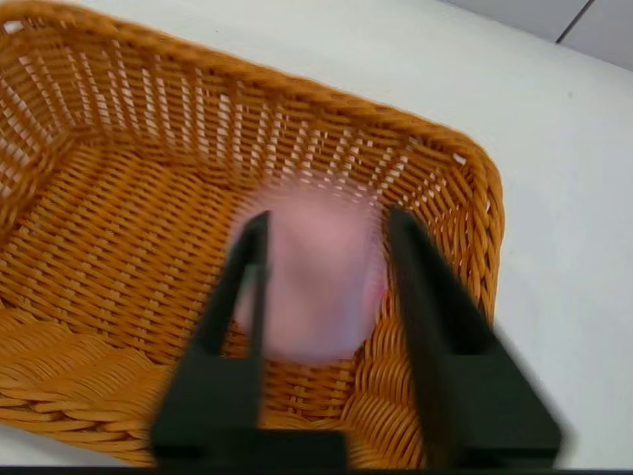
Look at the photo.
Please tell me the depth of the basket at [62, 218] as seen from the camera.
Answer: approx. 9.8 inches
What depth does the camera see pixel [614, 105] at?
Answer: approx. 15.3 inches
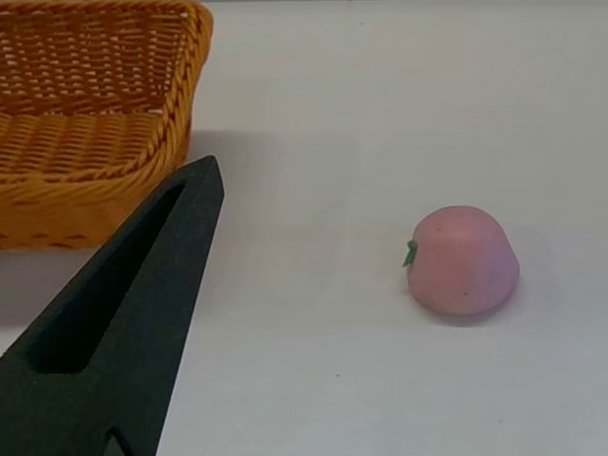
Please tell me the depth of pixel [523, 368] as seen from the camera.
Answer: approx. 11.7 inches
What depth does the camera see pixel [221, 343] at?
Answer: approx. 13.2 inches
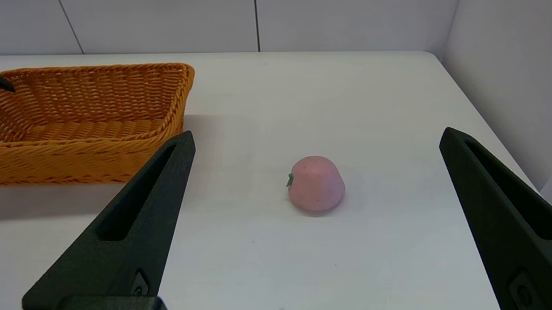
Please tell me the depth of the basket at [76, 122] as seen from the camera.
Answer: approx. 19.1 inches
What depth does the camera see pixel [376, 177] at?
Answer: approx. 14.4 inches
